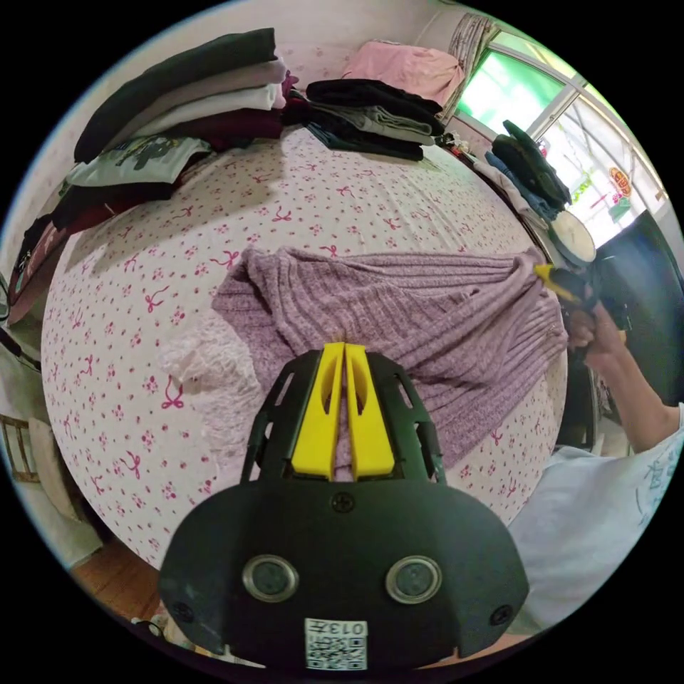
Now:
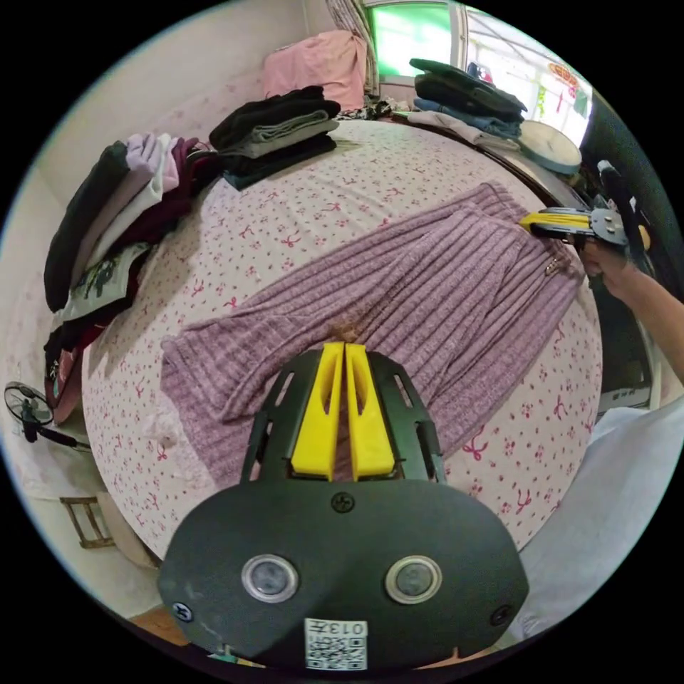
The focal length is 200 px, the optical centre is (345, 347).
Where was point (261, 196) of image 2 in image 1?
[356, 167]
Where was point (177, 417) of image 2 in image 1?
[244, 351]
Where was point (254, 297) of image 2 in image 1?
[366, 256]
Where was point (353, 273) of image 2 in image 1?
[448, 280]
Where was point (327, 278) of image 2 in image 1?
[431, 273]
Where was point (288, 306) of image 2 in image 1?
[402, 281]
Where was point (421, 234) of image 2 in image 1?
[489, 273]
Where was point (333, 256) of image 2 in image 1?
[434, 258]
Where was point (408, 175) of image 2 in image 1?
[474, 218]
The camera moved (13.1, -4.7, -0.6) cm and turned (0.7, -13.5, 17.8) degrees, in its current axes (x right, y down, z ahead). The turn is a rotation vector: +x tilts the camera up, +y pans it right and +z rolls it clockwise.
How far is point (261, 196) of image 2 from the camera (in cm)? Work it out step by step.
Match in image 1: (356, 167)
Lens distortion: too large to triangulate
Estimated depth: about 27.2 cm
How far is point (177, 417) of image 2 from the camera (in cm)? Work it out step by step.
Match in image 1: (244, 351)
Lens distortion: too large to triangulate
Estimated depth: about 14.8 cm
